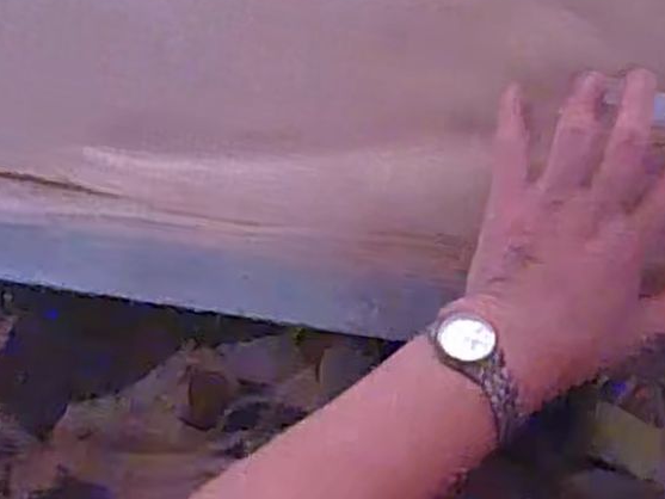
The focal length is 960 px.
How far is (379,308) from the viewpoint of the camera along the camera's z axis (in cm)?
54.6

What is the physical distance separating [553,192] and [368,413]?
141mm

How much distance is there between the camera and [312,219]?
55.1 centimetres

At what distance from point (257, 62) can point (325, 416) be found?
8.57 inches

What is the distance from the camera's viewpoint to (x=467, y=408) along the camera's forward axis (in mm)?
414

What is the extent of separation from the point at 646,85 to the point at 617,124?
31 millimetres

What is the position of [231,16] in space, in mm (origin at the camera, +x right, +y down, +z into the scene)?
(-56, -130, 532)

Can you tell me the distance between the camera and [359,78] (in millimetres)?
533

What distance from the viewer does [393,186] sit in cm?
53.9

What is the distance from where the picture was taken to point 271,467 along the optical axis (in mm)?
395

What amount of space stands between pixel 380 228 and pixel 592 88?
14.4cm

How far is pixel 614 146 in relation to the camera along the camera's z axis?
0.450 meters

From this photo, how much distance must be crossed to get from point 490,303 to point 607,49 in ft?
0.474

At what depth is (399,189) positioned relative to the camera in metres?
0.538

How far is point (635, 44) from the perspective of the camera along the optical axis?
47.0 cm

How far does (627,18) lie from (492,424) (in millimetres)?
215

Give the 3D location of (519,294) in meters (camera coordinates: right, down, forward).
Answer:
(0.091, 0.022, 0.458)

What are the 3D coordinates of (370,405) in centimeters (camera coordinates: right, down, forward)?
(1.7, 6.6, 41.2)
